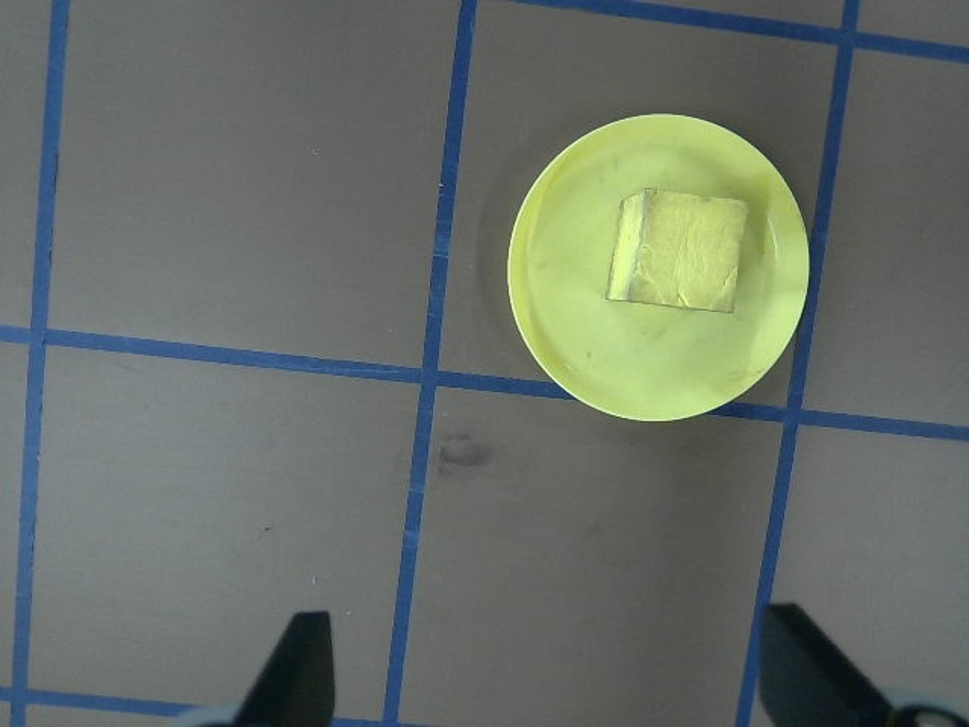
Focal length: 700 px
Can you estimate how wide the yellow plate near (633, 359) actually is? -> 18cm
